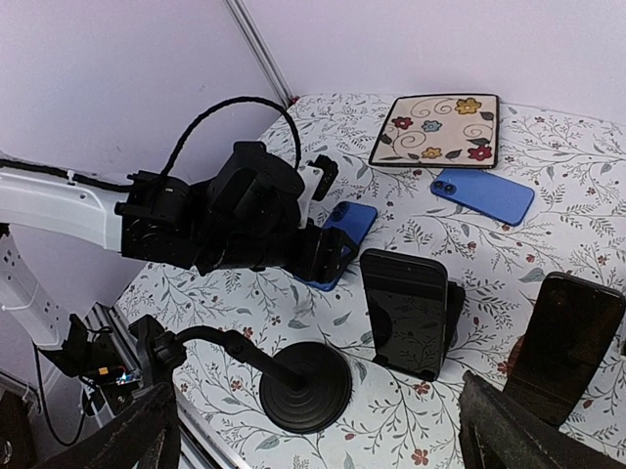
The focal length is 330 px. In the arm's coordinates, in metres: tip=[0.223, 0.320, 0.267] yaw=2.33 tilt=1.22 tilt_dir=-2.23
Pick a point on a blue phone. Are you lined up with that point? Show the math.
Blue phone: at (350, 217)
Spot straight below the gripper: (421, 450)
Gap right in the picture ~ -0.045 m
Gap up in the picture ~ 0.326 m
Picture right, in the arm's axes = (cos(yaw), sin(yaw)) = (cos(2.33), sin(2.33)) = (-0.688, 0.725)
Picture up, in the arm's axes = (-sin(yaw), cos(yaw)) = (-0.725, -0.688)
Move = gap right * picture right + gap up * picture up = -0.045 * (-0.688, 0.725) + 0.326 * (-0.725, -0.688) = (-0.205, -0.257) m
New position = tip + move = (0.223, 0.320) + (-0.205, -0.257) = (0.018, 0.063) m
Length of the move = sqrt((-0.205)**2 + (-0.257)**2) = 0.329 m
Lined up (within 0.02 m)? 0.329 >= 0.02, so no
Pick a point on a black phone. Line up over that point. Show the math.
Black phone: at (405, 285)
Spot straight below the gripper: (421, 450)
Gap right in the picture ~ 0.022 m, ignoring height (the point only appears left of the landing spot because of the viewpoint)
Gap up in the picture ~ 0.112 m
Picture right, in the arm's axes = (cos(yaw), sin(yaw)) = (cos(2.33), sin(2.33)) = (-0.688, 0.725)
Picture up, in the arm's axes = (-sin(yaw), cos(yaw)) = (-0.725, -0.688)
Move = gap right * picture right + gap up * picture up = 0.022 * (-0.688, 0.725) + 0.112 * (-0.725, -0.688) = (-0.096, -0.061) m
New position = tip + move = (0.223, 0.320) + (-0.096, -0.061) = (0.127, 0.259) m
Length of the move = sqrt((-0.096)**2 + (-0.061)**2) = 0.114 m
Lined up already (within 0.02 m)? 0.114 >= 0.02, so no
